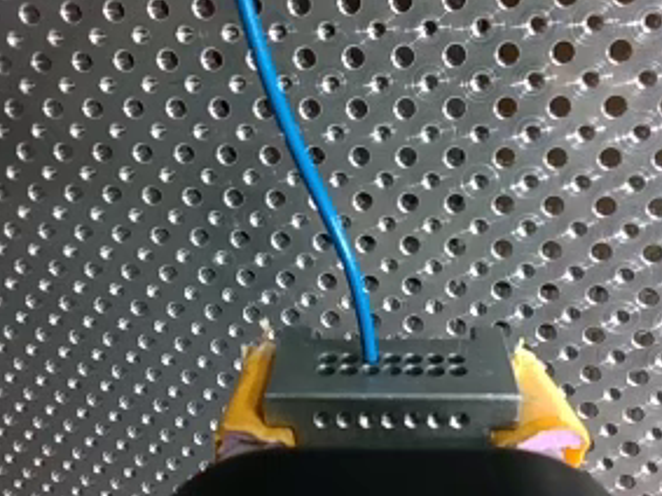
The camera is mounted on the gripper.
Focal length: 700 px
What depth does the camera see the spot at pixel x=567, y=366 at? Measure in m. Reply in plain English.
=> The spot at pixel x=567, y=366 has a depth from the camera of 0.311 m.
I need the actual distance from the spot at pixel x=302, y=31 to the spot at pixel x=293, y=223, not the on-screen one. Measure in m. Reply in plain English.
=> Straight-line distance, the spot at pixel x=302, y=31 to the spot at pixel x=293, y=223: 0.083 m.
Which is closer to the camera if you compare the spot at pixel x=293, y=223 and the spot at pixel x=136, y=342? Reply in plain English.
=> Of the spot at pixel x=293, y=223 and the spot at pixel x=136, y=342, the lower depth value goes to the spot at pixel x=293, y=223.
